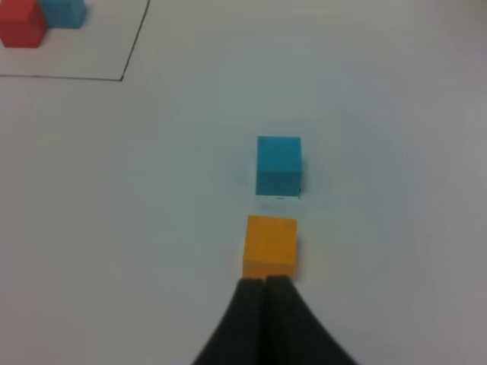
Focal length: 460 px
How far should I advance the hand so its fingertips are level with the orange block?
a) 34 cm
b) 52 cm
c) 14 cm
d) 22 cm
d
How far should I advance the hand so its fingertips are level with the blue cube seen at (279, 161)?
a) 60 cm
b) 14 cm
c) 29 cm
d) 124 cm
c
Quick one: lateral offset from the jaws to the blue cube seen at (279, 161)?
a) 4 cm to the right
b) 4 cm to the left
a
